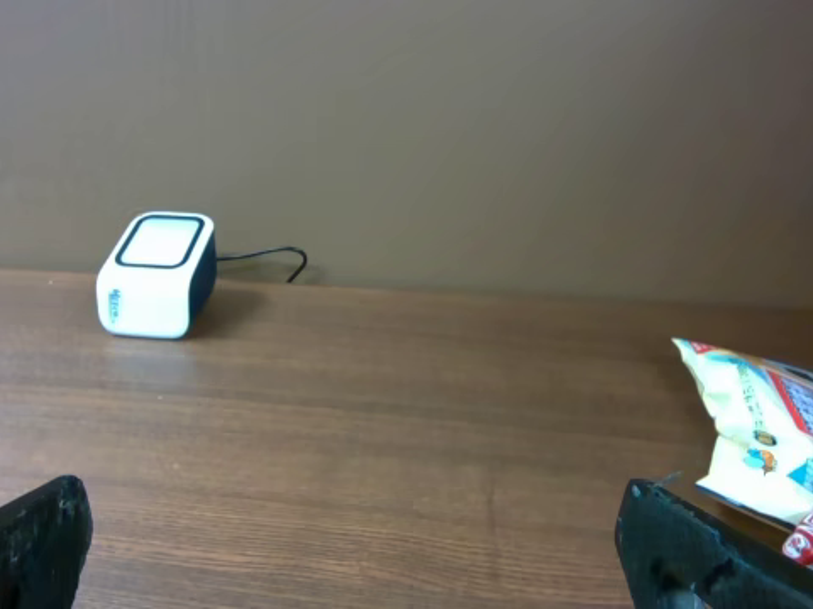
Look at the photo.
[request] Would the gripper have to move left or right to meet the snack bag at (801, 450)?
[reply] right
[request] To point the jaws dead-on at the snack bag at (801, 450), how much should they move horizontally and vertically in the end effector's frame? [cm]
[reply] right: 27.2 cm, down: 14.8 cm
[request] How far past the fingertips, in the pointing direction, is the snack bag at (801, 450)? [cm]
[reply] 19.4 cm
